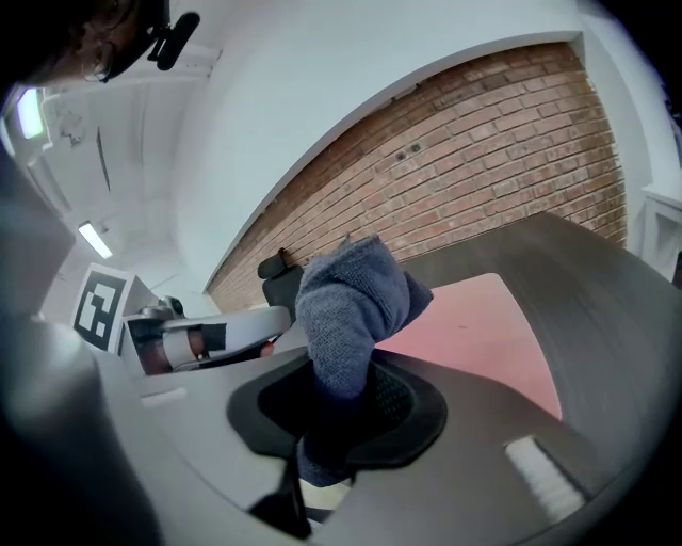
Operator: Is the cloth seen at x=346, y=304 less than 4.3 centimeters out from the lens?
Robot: no
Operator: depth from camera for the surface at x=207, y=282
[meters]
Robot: The surface at x=207, y=282 sits about 2.362 meters away.
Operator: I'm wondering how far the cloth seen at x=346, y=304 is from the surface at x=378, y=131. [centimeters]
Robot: Around 80.2 centimeters.
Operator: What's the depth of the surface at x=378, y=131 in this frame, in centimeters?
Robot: Approximately 57.9 centimeters.
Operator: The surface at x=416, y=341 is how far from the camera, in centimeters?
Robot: 32.0 centimeters.
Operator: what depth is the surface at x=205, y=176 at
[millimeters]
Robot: It's 1099 millimeters away.
